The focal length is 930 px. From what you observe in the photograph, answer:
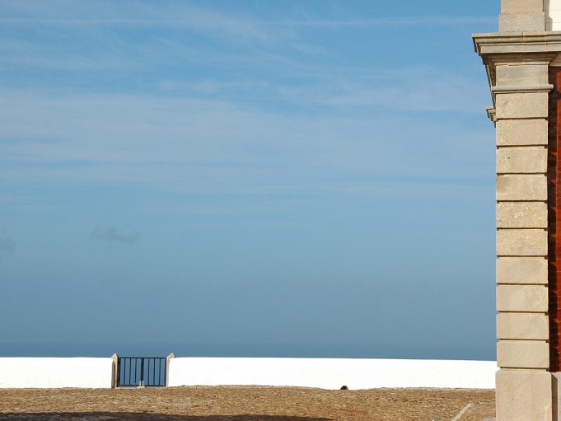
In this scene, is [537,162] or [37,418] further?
[37,418]

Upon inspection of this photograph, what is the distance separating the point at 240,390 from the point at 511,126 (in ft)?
41.9

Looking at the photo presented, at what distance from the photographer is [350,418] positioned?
19578mm

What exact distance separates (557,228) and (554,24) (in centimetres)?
336

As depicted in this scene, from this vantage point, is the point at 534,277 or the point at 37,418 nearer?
the point at 534,277

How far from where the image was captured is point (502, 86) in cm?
1503

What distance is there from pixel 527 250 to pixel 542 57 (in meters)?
3.14

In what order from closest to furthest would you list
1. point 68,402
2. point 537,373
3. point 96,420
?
point 537,373 → point 96,420 → point 68,402

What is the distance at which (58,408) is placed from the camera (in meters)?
21.0

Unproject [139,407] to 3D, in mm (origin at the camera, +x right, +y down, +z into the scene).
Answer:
(-3211, 4489, 21162)

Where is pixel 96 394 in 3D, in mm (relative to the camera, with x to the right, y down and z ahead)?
(-4829, 4830, 24415)

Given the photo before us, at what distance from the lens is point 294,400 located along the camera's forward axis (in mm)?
22529

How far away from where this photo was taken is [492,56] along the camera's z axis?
49.3 ft

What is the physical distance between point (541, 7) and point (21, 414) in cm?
1325

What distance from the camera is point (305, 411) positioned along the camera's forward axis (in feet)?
67.5

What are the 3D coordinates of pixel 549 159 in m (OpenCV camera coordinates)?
(4.35, -0.83, 14.94)

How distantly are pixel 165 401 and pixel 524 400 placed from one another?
10.2 m

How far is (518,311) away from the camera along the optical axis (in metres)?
14.8

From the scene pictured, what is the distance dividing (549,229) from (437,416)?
277 inches

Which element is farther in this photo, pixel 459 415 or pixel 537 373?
pixel 459 415

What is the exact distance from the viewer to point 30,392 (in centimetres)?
2511

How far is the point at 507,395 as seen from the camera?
579 inches

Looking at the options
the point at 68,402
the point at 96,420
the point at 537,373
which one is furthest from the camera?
the point at 68,402
